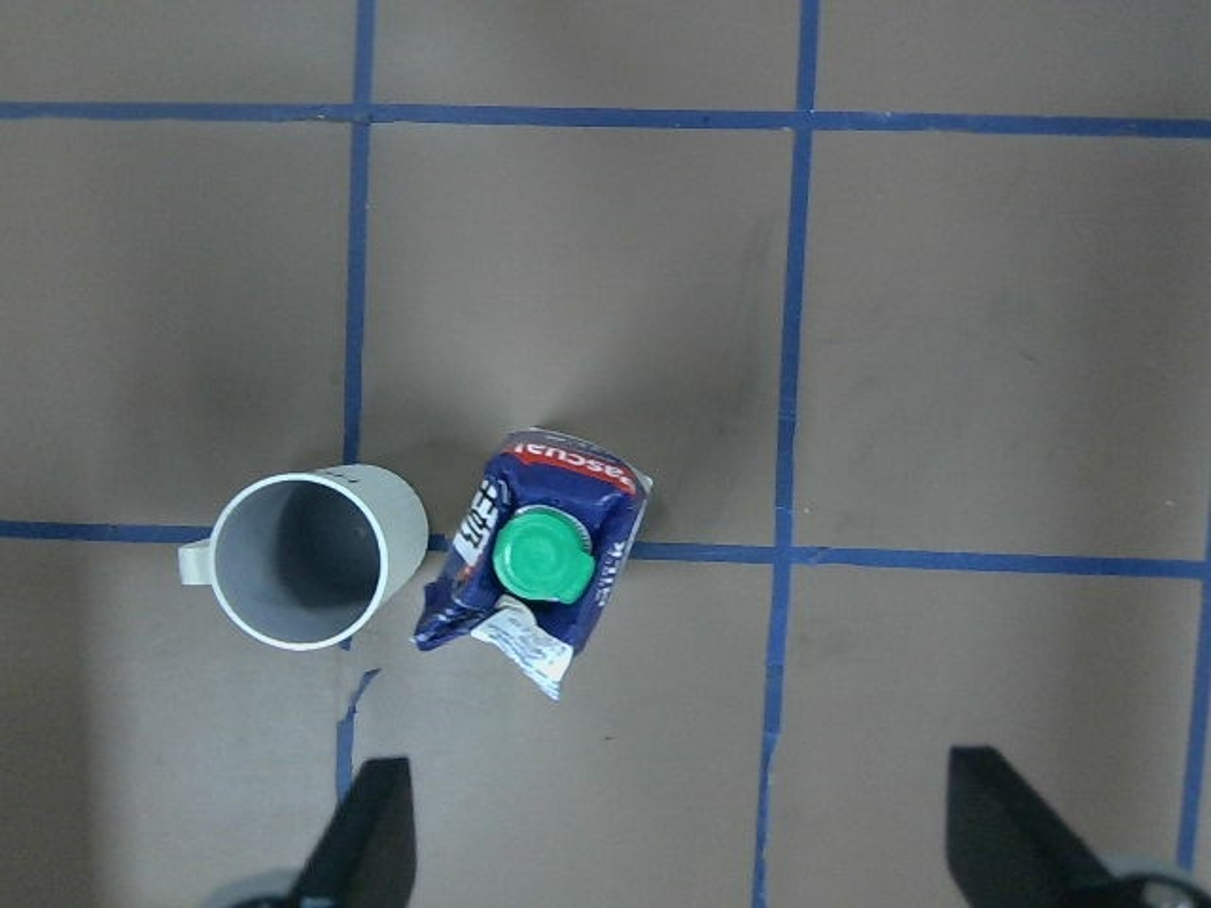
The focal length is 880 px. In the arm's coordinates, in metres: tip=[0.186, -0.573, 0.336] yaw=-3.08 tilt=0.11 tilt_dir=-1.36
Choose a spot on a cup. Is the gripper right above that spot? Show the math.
Cup: pixel (309, 549)
Where the gripper would land: (643, 553)
Offset right in the picture ≈ -0.191 m
Offset up in the picture ≈ 0.006 m
Picture right, in the arm's axes = (cos(yaw), sin(yaw)) = (cos(-3.08), sin(-3.08)) = (-0.998, -0.062)
Picture up, in the arm's axes = (-sin(yaw), cos(yaw)) = (0.062, -0.998)
Move = offset right · picture right + offset up · picture up = -0.191 · (-0.998, -0.062) + 0.006 · (0.062, -0.998) = (0.191, 0.006) m
New position = tip + move = (0.186, -0.573) + (0.191, 0.006) = (0.377, -0.567) m
Distance to move = √(0.191² + 0.006²) = 0.191 m
Lined up (within 0.02 m)? 0.191 ≥ 0.02, so no
